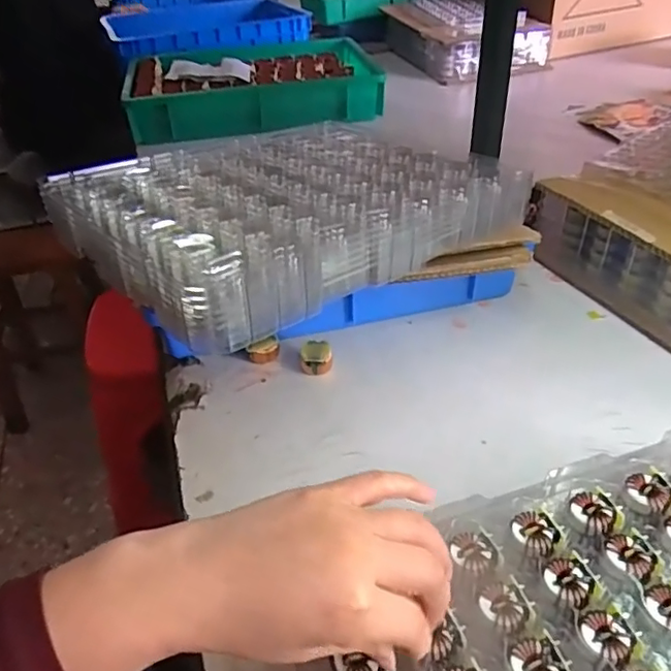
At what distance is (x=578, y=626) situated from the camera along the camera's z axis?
30.5cm

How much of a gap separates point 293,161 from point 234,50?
2.761ft

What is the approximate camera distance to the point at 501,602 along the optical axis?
0.316 meters

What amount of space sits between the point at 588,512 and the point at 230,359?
32.1 centimetres

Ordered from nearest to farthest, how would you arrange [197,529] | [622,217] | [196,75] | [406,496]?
1. [197,529]
2. [406,496]
3. [622,217]
4. [196,75]

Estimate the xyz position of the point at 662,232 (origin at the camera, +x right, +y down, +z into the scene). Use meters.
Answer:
(0.285, -0.090, 0.521)

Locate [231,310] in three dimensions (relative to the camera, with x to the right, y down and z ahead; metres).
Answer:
(-0.058, -0.014, 0.337)

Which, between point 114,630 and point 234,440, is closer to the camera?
point 114,630

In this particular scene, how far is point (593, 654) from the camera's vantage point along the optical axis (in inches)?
11.57

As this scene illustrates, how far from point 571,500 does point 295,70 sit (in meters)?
0.992

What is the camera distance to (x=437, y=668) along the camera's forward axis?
29.2 cm

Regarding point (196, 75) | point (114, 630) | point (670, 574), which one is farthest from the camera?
point (196, 75)

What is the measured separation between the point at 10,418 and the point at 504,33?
1.404 m

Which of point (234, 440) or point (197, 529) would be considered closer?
point (197, 529)

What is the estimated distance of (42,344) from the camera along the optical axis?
5.565 ft

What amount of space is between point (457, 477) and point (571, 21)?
1179 millimetres

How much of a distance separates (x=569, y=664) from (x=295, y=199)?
13.02 inches

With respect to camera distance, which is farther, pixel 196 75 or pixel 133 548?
pixel 196 75

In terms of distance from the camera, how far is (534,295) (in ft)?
2.003

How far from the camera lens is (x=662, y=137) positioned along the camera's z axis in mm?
658

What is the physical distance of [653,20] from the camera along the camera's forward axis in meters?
1.285

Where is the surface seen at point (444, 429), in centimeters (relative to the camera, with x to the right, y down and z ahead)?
(8.7, 7.6, 48.0)

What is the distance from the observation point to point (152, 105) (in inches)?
37.62
